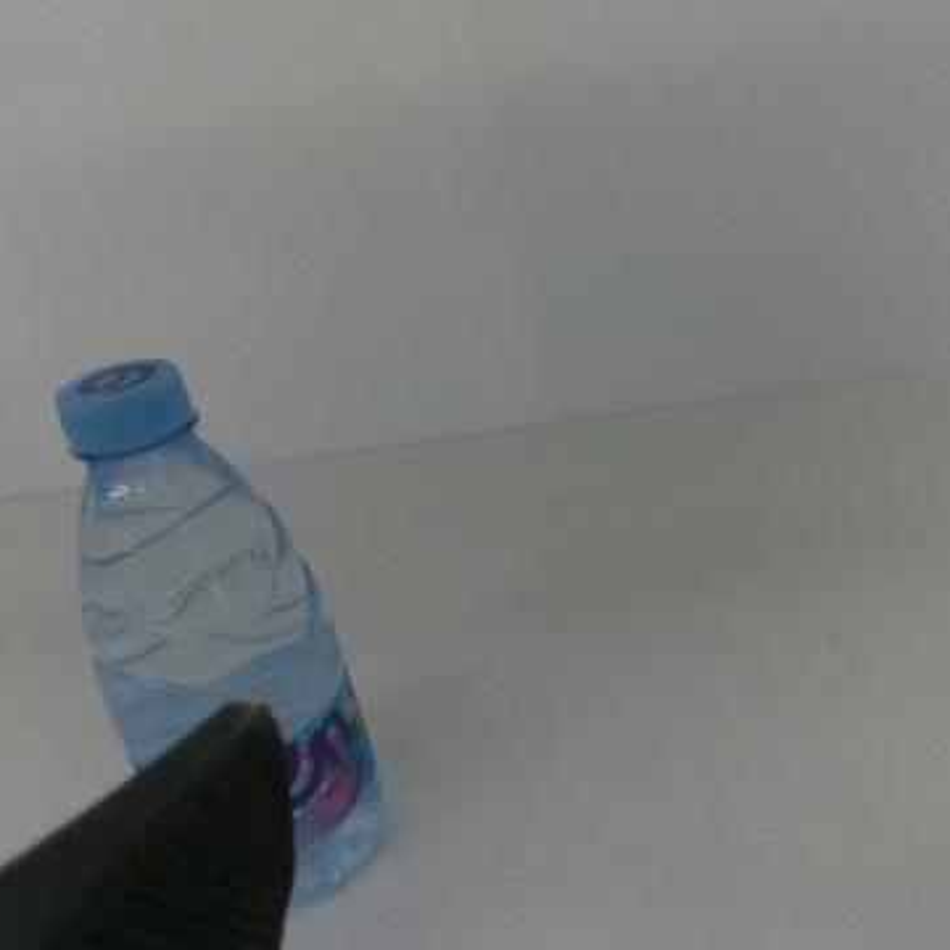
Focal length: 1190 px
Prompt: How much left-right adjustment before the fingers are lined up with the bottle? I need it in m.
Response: Left: 0.106 meters.

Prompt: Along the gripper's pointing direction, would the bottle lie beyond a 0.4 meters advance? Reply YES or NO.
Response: NO.

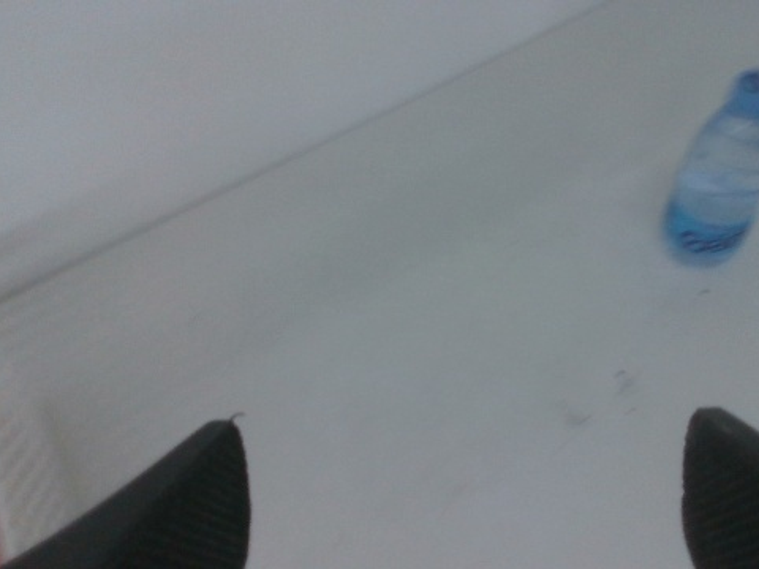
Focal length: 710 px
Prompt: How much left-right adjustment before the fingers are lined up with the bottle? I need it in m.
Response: Right: 0.191 meters.

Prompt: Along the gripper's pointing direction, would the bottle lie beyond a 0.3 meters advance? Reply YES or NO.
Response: YES.

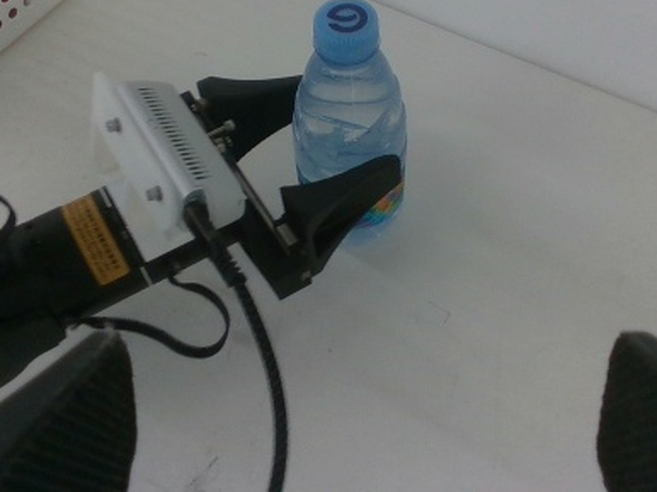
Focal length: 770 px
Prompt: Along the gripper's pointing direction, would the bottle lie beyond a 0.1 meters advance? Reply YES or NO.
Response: YES.

